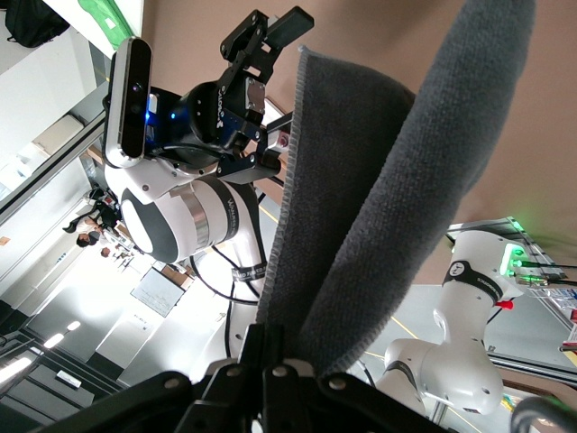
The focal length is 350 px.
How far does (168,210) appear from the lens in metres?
0.470

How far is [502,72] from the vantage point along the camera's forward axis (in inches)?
6.32

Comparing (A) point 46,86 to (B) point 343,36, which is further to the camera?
(A) point 46,86

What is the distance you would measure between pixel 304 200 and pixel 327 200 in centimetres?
1.3

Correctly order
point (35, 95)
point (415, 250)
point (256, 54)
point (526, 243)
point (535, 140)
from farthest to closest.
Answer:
point (35, 95) > point (526, 243) > point (535, 140) > point (256, 54) > point (415, 250)

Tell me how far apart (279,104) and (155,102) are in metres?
0.560

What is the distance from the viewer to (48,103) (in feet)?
8.123

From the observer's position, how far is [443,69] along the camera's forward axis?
16.5 centimetres

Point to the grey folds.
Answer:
[361,207]

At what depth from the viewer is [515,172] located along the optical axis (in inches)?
25.98

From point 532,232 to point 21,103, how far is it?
2.857 m

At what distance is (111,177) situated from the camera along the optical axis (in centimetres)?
40.7

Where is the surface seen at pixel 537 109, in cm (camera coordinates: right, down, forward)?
(38.8, -17.0, 54.3)

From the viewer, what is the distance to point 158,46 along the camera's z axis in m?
0.987

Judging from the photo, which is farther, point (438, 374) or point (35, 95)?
point (35, 95)

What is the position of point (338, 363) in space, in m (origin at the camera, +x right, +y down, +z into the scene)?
(0.021, 0.063, 0.151)

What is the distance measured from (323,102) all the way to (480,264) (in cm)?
75.0

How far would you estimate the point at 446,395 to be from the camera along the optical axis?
2.218ft
